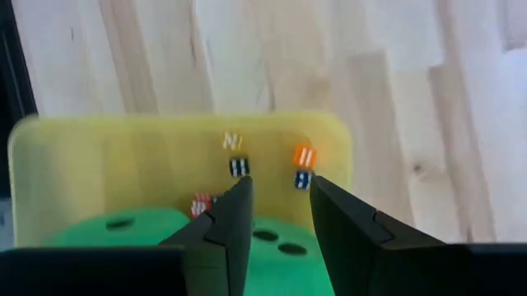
**From the fingertips, how far forward (along the gripper axis) is the small die located at x=302, y=180? Measure in millimetres.**
86 mm

**How far to the side of the end effector does the small die located at x=302, y=180 lie? Measure in millimetres.**
20 mm right

**From the fingertips, how far forward (along the gripper axis) is the yellow tray located at x=95, y=165? Measure in millimetres.**
100 mm

